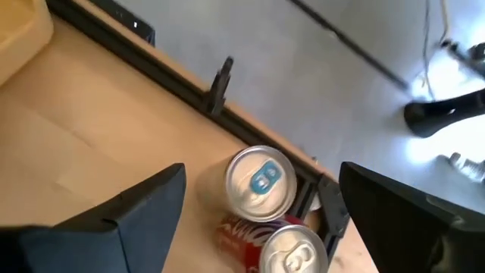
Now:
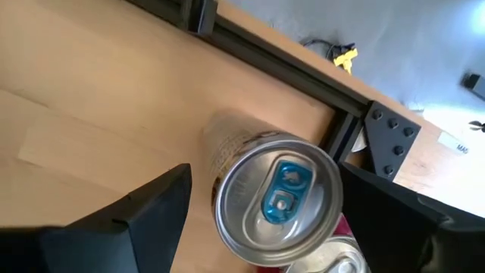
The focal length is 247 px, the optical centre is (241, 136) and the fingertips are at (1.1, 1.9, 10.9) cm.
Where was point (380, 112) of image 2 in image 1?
[328, 182]
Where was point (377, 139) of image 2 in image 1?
[327, 202]
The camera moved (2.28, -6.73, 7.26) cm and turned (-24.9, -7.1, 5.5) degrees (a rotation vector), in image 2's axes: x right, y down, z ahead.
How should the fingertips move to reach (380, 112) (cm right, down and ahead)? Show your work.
In image 1: (328, 182)
Lens distortion: small
Corrected for the turn = (328, 182) rotated by (24.9, 7.1, -5.5) degrees = (366, 61)
Disparity in y = 61 - 112 = -51 px
Pixels from centre = 61 - 136 = -75 px
Depth = (focal length * move down - pixels from centre * move ahead) / disparity = (247 * (-6.73) - (-75) * 7.26) / (-51) = (-1662.31 - (-544.5)) / (-51) = -1117.81 / (-51) = 21.9 cm
Right of the camera = (x - centre x) * depth / focal length = (380 - 241) * 21.9 / 247 = 12.3 cm
Down from the camera = (y - centre y) * depth / focal length = (112 - 136) * 21.9 / 247 = -2.1 cm
Offset = (right, down, depth) - fingertips = (12.3, -2.1, 21.9) - (1.1, 1.9, 10.9) = (11.2, -4.0, 11.0) cm
Between the fingers? no
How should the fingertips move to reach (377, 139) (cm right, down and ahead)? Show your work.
In image 1: (327, 202)
Lens distortion: small
Corrected for the turn = (327, 202) rotated by (24.9, 7.1, -5.5) degrees = (363, 83)
Disparity in y = 83 - 139 = -56 px
Pixels from centre = 83 - 136 = -53 px
Depth = (focal length * move down - pixels from centre * move ahead) / disparity = (247 * (-6.73) - (-53) * 7.26) / (-56) = (-1662.31 - (-384.78)) / (-56) = -1277.53 / (-56) = 22.8 cm
Right of the camera = (x - centre x) * depth / focal length = (377 - 241) * 22.8 / 247 = 12.6 cm
Down from the camera = (y - centre y) * depth / focal length = (139 - 136) * 22.8 / 247 = 0.3 cm
Offset = (right, down, depth) - fingertips = (12.6, 0.3, 22.8) - (1.1, 1.9, 10.9) = (11.5, -1.6, 11.9) cm
Between the fingers? no
